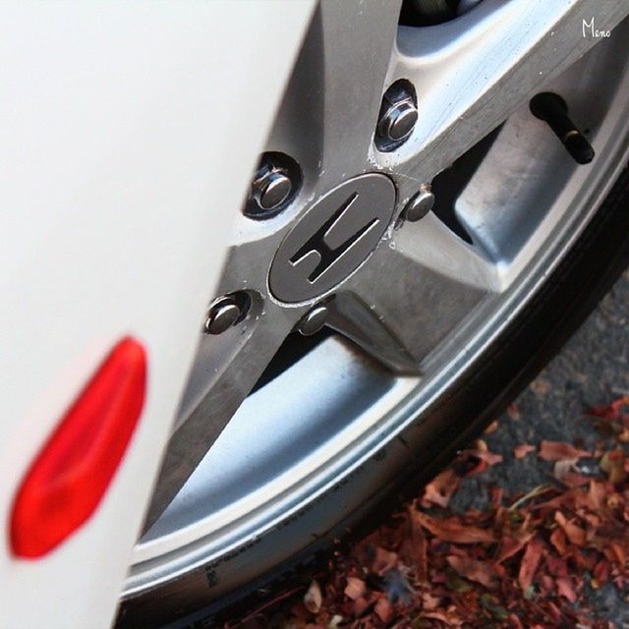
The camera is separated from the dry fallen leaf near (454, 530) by 0.991 meters.
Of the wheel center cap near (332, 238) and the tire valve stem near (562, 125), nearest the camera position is the wheel center cap.
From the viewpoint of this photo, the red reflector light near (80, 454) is 0.532 meters away.
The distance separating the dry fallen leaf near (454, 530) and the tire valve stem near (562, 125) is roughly 0.255 meters.
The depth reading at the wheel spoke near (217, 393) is 0.753 meters.
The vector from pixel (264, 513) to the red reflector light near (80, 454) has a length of 0.326 meters.
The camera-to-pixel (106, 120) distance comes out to 0.539 meters.
